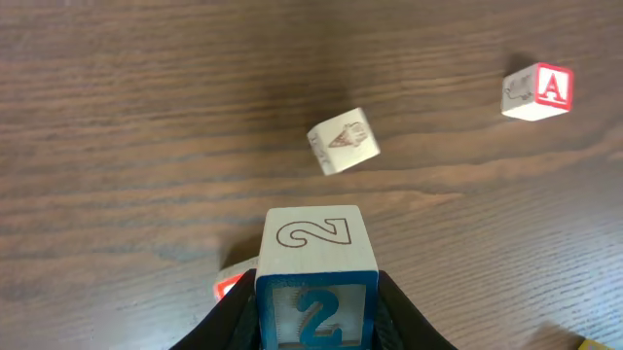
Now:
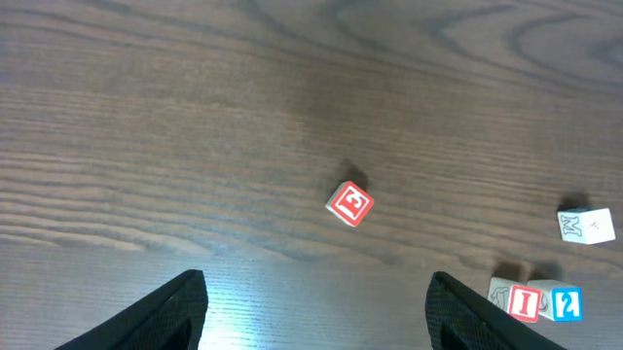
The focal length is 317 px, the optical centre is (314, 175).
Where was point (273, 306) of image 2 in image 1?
out of view
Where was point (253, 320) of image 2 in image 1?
out of view
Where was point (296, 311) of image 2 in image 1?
out of view
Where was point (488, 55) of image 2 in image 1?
out of view
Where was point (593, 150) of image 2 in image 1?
[348, 27]
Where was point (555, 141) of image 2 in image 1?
[284, 25]
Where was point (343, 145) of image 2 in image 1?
out of view
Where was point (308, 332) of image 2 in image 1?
out of view
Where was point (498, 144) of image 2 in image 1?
[186, 50]
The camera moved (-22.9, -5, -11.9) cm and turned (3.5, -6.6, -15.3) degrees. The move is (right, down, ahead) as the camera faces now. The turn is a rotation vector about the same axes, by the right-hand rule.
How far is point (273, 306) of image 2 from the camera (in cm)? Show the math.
In image 1: out of view, so can't triangulate
Depth by eye ≈ 29.4 cm
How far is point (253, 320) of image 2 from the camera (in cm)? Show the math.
In image 1: out of view, so can't triangulate
Depth by eye ≈ 29.1 cm
